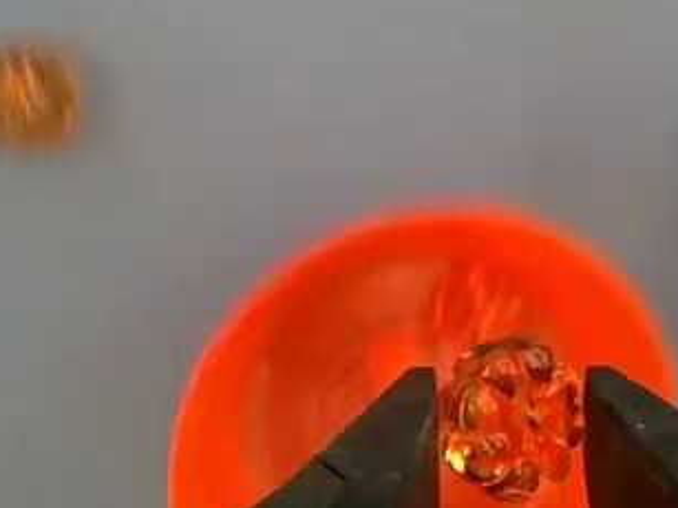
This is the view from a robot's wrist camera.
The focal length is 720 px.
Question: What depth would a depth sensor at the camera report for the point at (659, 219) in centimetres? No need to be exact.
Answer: 20 centimetres or so.

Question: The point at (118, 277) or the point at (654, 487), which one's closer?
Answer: It looks like the point at (654, 487) is nearer.

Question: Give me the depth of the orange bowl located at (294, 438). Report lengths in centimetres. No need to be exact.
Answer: Around 19 centimetres.

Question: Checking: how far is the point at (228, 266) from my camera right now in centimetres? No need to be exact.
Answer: Roughly 19 centimetres.

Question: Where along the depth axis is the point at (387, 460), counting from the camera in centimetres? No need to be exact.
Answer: Approximately 7 centimetres.

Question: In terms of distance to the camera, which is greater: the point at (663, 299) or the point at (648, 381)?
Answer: The point at (663, 299) lies farther out.

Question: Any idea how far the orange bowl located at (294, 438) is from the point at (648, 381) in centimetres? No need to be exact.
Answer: Just about 9 centimetres.

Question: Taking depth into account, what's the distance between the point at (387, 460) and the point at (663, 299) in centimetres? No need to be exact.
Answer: Roughly 16 centimetres in a straight line.

